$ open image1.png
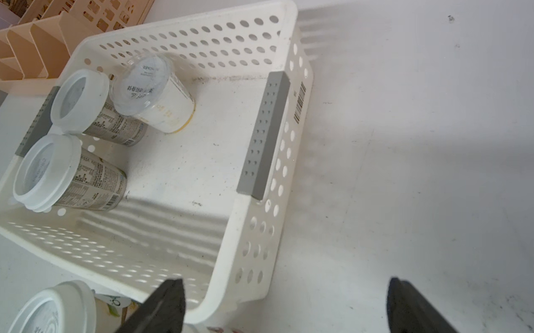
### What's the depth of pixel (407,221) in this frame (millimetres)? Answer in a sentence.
I'd estimate 200 mm.

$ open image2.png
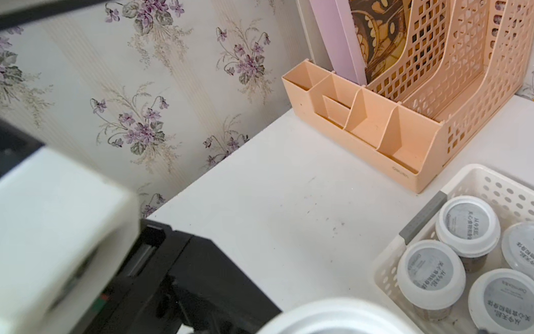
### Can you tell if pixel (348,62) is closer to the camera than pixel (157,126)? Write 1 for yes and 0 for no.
1

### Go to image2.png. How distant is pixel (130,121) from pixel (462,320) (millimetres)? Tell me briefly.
Roughly 588 mm.

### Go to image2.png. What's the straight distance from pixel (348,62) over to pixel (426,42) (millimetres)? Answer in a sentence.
It's about 176 mm.

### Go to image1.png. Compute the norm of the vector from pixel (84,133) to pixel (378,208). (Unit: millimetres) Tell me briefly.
approx 304 mm

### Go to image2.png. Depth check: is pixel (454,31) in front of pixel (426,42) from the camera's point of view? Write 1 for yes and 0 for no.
1

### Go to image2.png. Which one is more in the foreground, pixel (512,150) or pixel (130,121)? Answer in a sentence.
The nearer one is pixel (512,150).

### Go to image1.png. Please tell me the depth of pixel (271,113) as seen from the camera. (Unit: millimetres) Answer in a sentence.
It's about 187 mm away.

